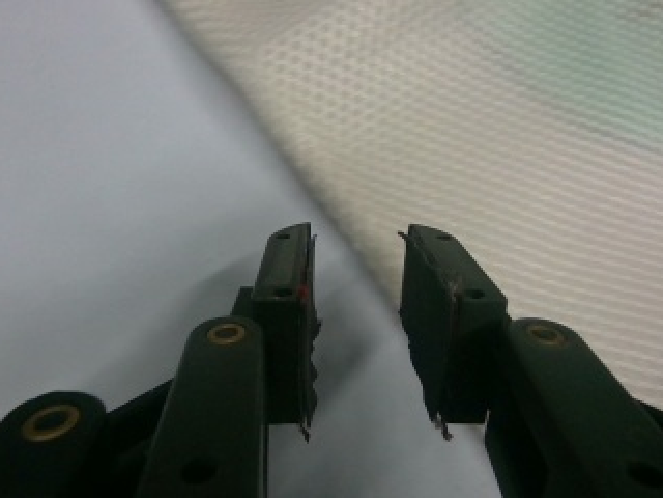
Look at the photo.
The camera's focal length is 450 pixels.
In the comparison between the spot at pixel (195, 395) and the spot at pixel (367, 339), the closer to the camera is the spot at pixel (195, 395).
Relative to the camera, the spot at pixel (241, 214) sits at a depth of 5.2 in.
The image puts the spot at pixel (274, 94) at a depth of 5.6 in.
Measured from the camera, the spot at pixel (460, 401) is 3.0 in away.
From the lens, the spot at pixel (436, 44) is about 6.1 in away.
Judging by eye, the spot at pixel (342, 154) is 5.5 in from the camera.
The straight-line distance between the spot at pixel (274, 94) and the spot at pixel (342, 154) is 1.2 in.
